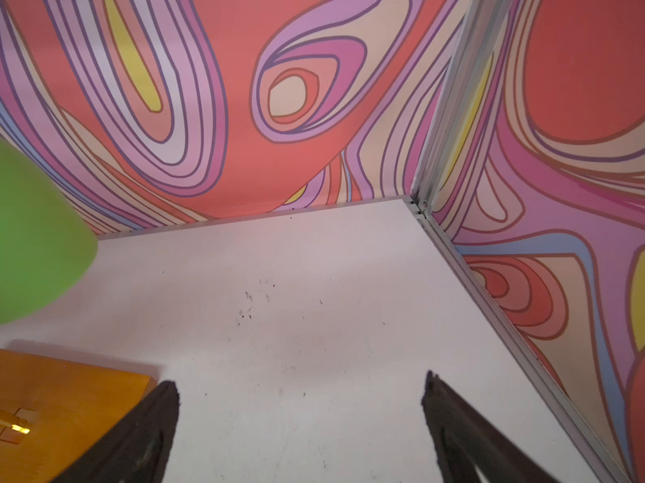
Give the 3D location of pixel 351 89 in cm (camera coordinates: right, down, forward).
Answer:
(4.3, -22.0, 42.5)

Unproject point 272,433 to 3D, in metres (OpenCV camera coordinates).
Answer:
(-0.053, 0.186, 0.278)

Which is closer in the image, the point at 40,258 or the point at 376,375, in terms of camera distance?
the point at 40,258

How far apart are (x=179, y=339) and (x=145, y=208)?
258mm

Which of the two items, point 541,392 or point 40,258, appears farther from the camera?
point 541,392

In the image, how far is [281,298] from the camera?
1.273 feet

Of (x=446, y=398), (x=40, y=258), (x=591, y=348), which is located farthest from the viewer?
(x=591, y=348)

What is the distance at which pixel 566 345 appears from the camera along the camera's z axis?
0.339m

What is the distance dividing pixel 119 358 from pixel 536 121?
1.881 ft

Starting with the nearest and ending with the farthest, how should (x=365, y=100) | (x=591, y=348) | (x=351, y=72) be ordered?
(x=591, y=348), (x=351, y=72), (x=365, y=100)

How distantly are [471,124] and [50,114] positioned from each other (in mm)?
624

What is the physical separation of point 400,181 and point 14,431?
632 millimetres

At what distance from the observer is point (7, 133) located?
0.345 meters

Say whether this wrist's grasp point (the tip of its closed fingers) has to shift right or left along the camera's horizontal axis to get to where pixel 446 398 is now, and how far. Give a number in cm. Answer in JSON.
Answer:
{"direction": "right", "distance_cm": 4.5}

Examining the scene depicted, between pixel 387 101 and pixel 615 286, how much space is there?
13.73 inches

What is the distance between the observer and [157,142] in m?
0.404

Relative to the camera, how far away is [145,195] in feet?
1.485

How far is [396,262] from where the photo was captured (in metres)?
0.441

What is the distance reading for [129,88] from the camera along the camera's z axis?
35.3 centimetres

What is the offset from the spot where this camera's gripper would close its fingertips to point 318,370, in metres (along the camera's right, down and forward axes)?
(0.001, 0.093, 0.229)

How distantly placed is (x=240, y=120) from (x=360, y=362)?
1.211ft

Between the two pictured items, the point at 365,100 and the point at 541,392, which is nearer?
the point at 541,392

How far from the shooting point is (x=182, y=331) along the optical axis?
343 mm

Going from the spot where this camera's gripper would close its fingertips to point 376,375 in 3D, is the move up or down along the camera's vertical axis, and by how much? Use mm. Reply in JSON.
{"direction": "down", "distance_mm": 96}

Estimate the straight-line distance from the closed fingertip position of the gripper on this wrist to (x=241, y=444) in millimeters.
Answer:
237

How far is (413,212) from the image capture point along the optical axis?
55.3 cm

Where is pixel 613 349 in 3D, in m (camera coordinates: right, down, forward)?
(0.285, 0.099, 0.295)
